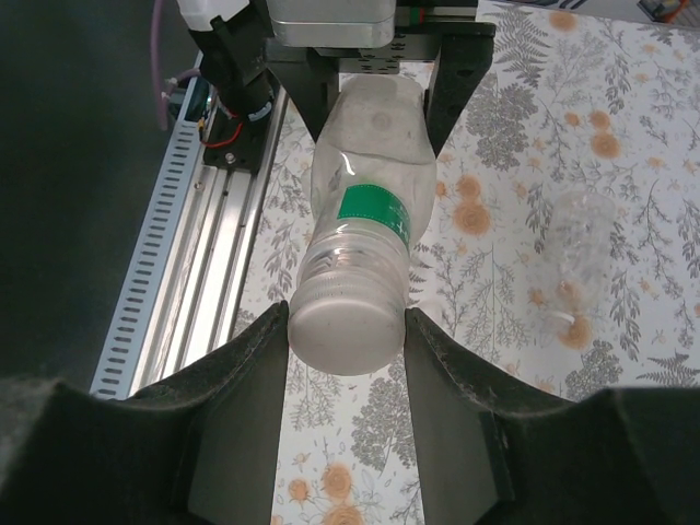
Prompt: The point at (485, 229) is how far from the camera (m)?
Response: 0.525 m

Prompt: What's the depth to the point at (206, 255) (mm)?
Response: 500 mm

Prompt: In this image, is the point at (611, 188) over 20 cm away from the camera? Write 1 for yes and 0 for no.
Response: 1

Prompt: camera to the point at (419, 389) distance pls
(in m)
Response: 0.115 m

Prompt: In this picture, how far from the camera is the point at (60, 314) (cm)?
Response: 47.1 cm

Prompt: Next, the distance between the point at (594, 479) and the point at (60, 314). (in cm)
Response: 55.3 cm

